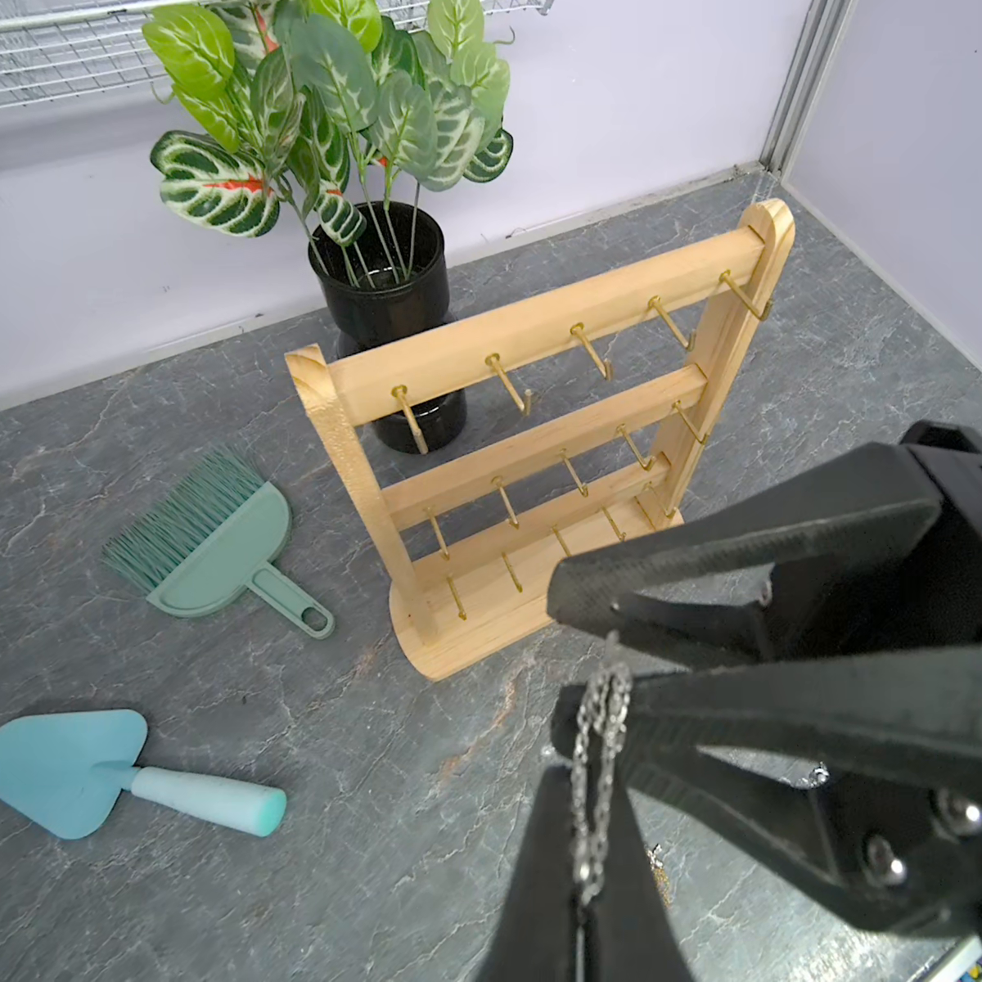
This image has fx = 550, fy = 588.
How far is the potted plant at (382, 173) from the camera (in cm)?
34.7
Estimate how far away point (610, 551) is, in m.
0.117
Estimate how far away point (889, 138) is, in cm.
67.5
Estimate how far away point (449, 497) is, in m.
0.300
